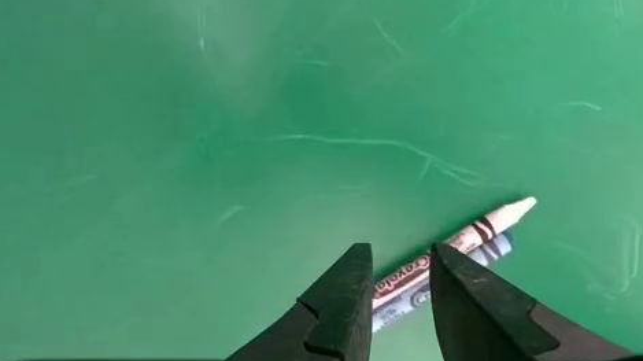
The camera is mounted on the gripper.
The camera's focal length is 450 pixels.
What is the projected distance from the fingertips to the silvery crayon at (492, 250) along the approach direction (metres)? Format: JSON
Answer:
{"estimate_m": 0.063}
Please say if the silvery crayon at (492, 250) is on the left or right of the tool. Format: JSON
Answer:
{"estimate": "right"}
